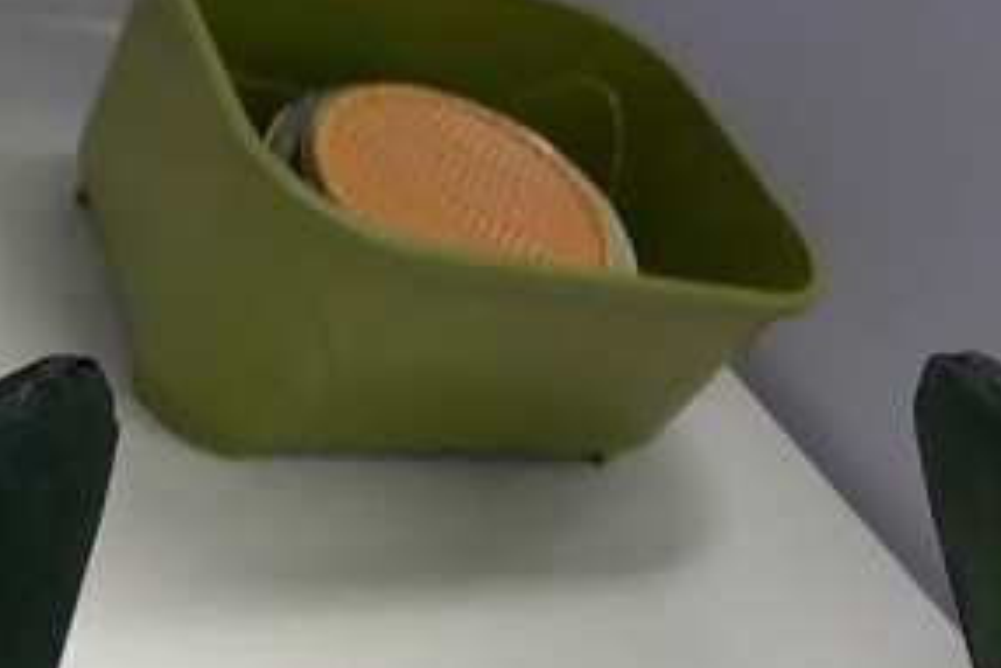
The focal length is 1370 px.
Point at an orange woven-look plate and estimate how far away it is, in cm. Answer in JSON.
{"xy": [418, 159], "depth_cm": 74.5}
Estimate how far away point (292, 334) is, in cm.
60.3
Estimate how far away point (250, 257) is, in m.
0.587
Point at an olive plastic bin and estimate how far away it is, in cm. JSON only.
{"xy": [292, 330], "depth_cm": 60.2}
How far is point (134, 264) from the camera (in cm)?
65.8
